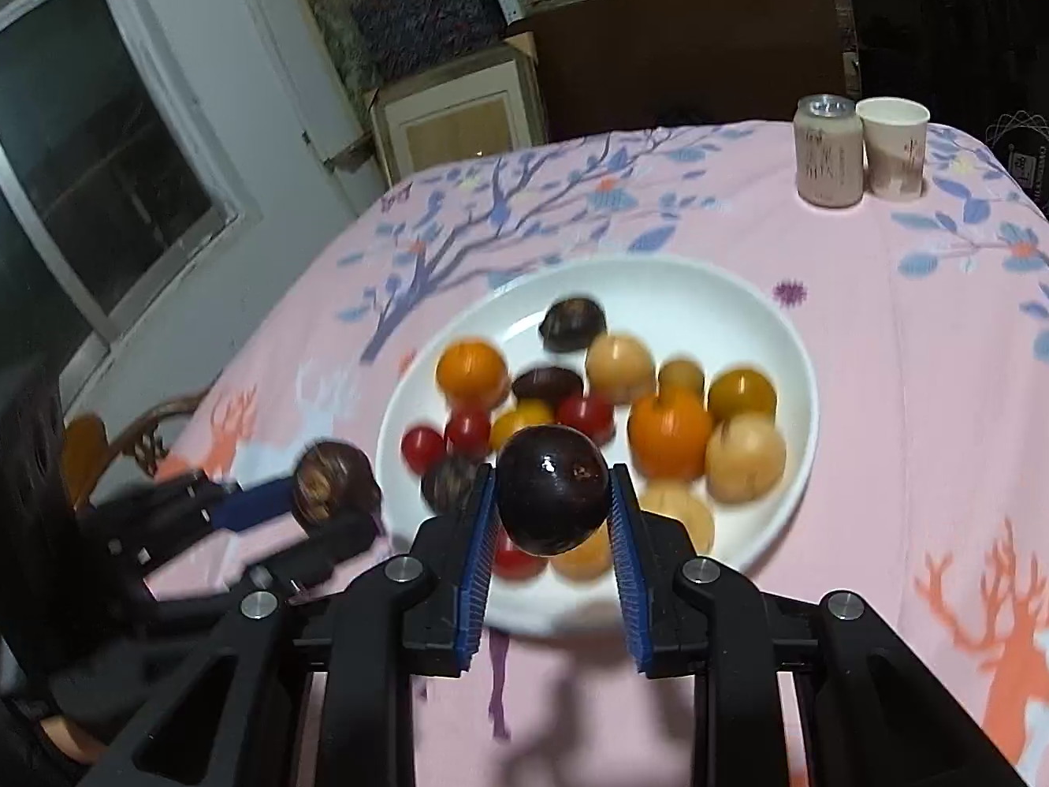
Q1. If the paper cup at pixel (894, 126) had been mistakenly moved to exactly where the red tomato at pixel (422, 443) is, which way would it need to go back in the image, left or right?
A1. right

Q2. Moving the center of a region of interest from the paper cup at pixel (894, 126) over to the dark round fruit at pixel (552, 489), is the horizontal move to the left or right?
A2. left

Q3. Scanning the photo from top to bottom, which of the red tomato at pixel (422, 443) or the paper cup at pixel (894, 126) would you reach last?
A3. the red tomato

